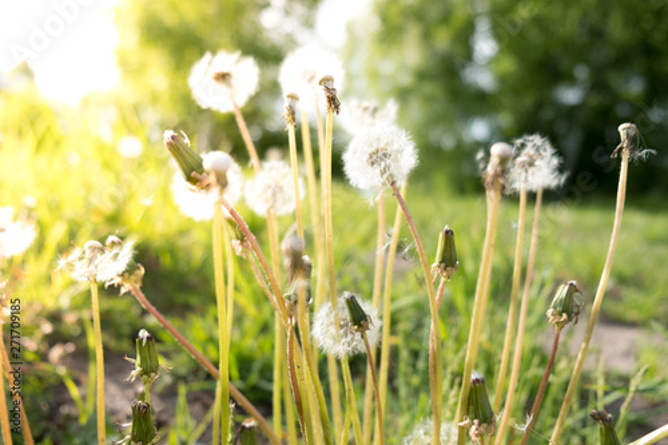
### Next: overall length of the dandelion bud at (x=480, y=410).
About 1.5 inches, I think.

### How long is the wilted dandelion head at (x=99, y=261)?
It comes to about 1.7 inches.

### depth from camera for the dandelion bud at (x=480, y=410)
Maybe 19.1 inches.

